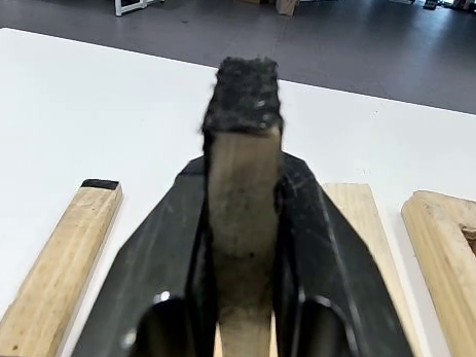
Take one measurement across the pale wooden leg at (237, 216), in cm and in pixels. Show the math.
Real size: about 1.3 cm
Endpoints: (208, 216), (277, 216)
Size in the image = 277 - 208 = 69 px
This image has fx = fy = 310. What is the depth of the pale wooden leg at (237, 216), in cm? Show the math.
Distance from the camera = focal length * real size / size in the image = 310 * 1.3 / 69 = 5.8 cm
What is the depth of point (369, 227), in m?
0.19
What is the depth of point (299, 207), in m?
0.07
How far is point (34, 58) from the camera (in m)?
0.38
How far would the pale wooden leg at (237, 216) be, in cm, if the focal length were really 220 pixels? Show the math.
Distance from the camera = focal length * real size / size in the image = 220 * 1.3 / 69 = 4.1 cm
